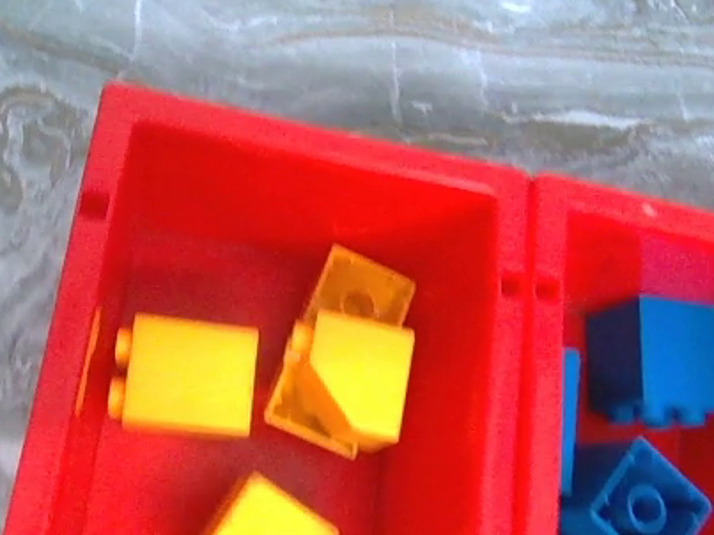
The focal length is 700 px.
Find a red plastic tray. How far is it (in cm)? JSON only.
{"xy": [213, 209], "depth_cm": 22.5}
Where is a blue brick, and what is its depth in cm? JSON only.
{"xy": [633, 514], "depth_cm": 21.6}
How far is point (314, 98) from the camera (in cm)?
27.8
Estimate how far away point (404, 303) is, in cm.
23.6
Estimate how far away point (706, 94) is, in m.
0.312
